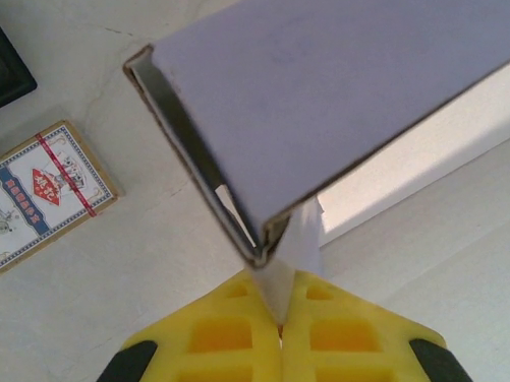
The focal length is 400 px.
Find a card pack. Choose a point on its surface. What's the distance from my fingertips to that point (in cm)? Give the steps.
Where the fingertips would meet: at (282, 297), depth: about 9.3 cm
Card pack: at (31, 196), depth: about 23.4 cm
Forward = object depth - fingertip depth = 23.4 - 9.3 = 14.1 cm
Right of the fingertips: about -14.7 cm
Down from the fingertips: about -0.6 cm
Total distance = sqrt(forward^2 + right^2 + down^2) = sqrt(14.1^2 + (-14.7)^2 + (-0.6)^2) = 20.4 cm
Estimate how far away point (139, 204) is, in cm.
26.3
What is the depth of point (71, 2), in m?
0.259
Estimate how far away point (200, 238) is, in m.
0.269
